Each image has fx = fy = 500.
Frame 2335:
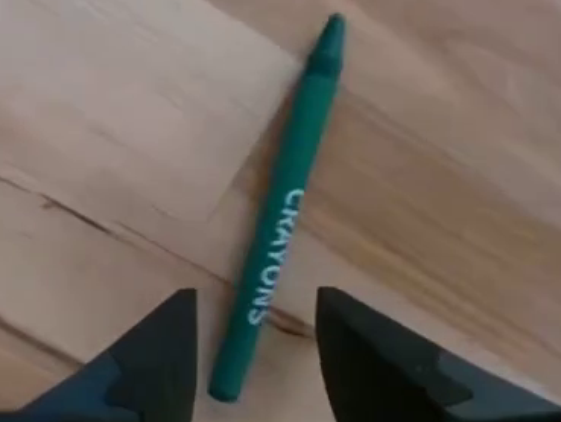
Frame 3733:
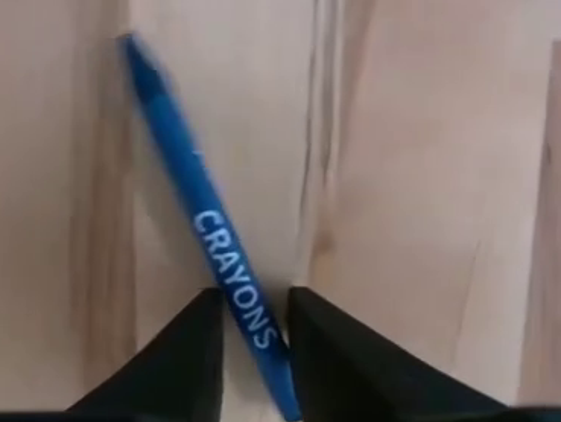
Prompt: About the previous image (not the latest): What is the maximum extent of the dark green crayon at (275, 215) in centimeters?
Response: Maybe 9.2 cm.

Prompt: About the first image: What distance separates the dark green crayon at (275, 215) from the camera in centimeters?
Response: The depth is 11.1 cm.

